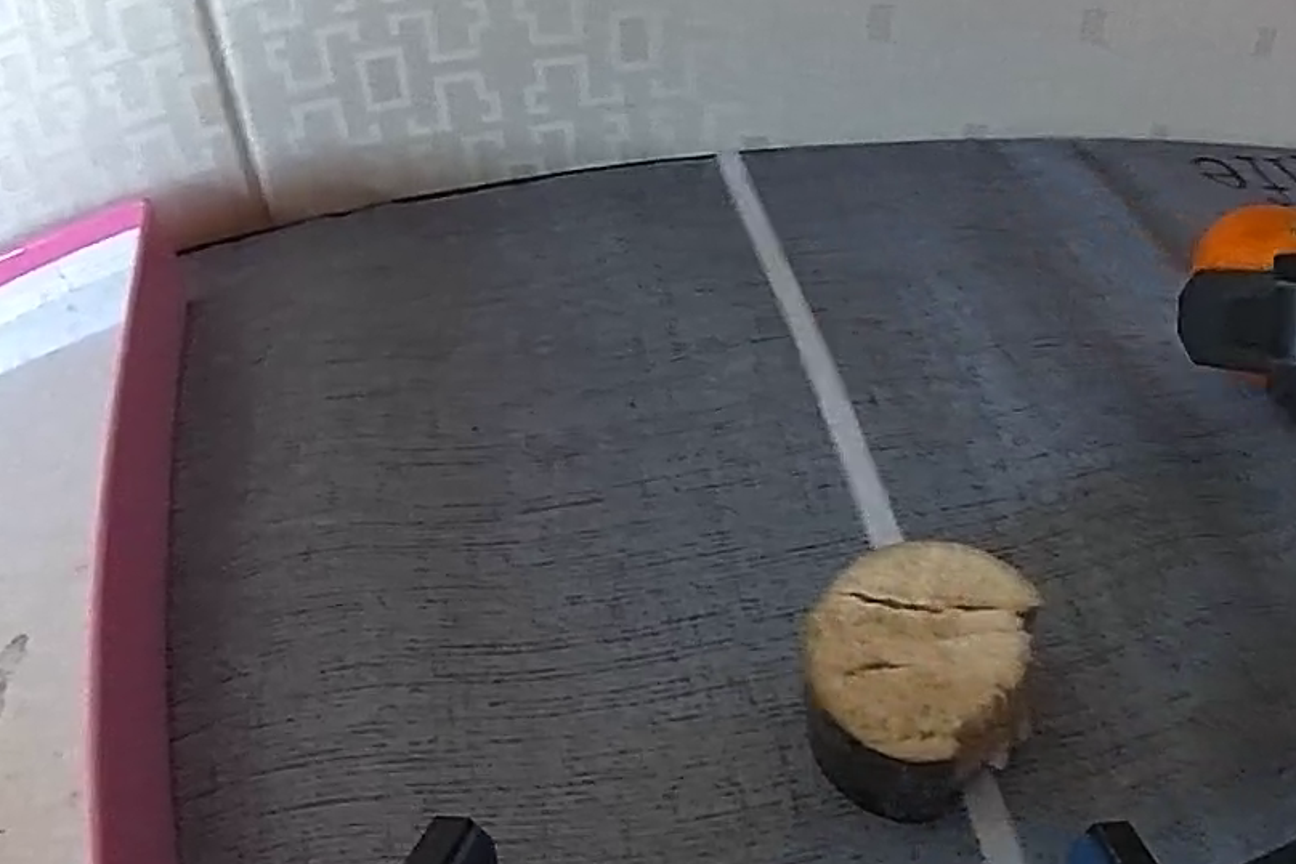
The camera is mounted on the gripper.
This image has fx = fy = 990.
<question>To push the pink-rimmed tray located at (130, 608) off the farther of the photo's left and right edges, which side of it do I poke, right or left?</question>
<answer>Left.</answer>
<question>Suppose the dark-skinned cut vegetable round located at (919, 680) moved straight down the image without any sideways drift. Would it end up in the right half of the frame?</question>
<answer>Yes.</answer>
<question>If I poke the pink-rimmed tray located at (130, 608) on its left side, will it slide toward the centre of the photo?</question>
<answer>Yes.</answer>
